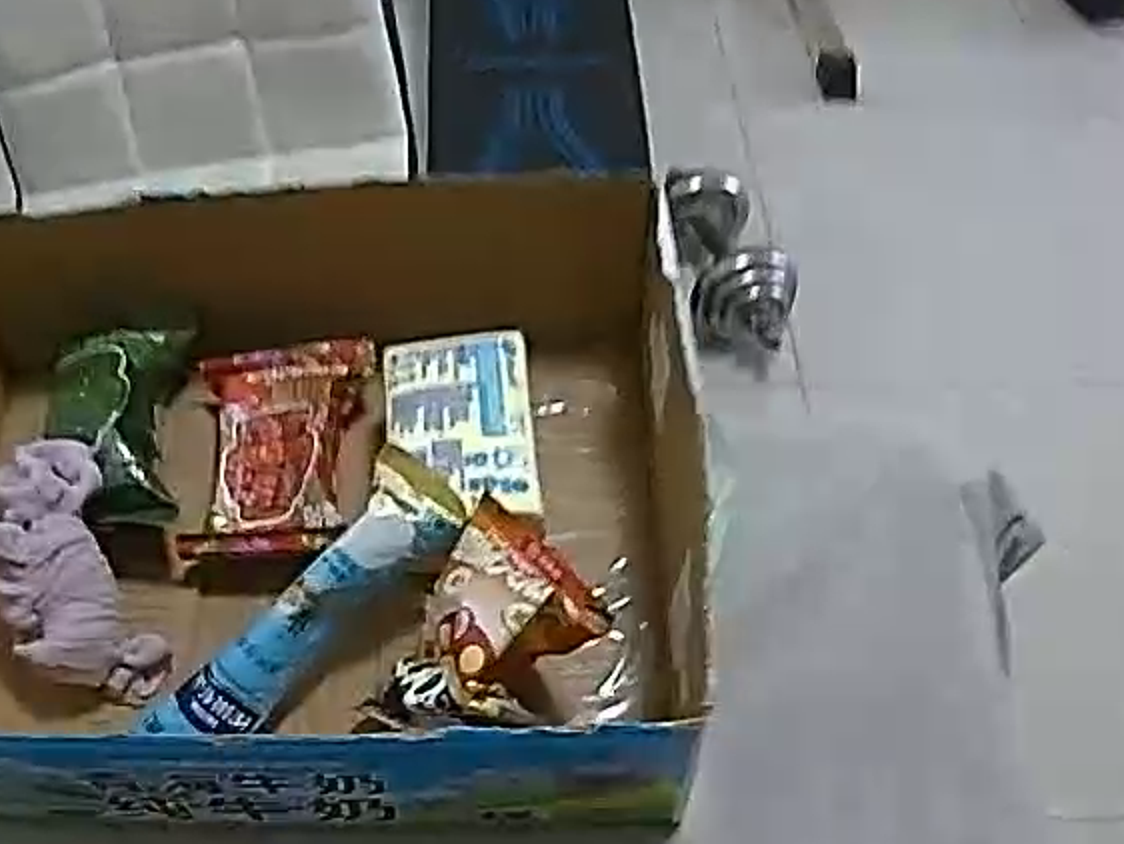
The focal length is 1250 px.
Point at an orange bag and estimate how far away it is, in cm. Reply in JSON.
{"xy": [507, 599], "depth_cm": 46.9}
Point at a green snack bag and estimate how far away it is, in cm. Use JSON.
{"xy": [113, 403], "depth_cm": 54.0}
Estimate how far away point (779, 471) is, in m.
0.574
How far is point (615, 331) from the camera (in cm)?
56.3
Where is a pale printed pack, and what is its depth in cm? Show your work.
Pixel: (465, 409)
Edges: (387, 437), (532, 420)
Apparent span = √((532 − 387)² + (437 − 420)²) = 146 px
Physical span ≈ 6.0 cm
Depth = focal length × physical span / apparent span = 1250 × 6.0 / 146 = 51.4 cm
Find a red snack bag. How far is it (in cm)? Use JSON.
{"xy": [275, 441], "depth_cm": 54.4}
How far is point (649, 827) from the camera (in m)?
0.478
